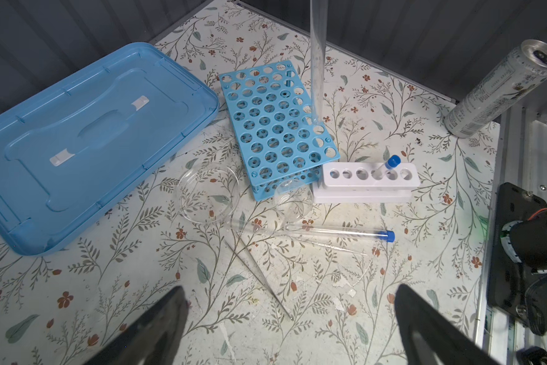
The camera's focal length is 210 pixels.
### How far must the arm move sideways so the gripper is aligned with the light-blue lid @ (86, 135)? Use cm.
32.8 cm to the left

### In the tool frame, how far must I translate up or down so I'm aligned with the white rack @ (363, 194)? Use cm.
7.3 cm down

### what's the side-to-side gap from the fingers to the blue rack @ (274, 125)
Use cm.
1.8 cm to the left

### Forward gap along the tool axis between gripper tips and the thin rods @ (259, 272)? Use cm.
Approx. 14.1 cm

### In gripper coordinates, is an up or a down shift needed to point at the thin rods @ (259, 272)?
Down

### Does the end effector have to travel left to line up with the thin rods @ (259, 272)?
Yep

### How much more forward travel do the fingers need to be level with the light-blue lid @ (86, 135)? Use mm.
Approx. 278 mm

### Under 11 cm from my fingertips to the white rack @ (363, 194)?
Nope

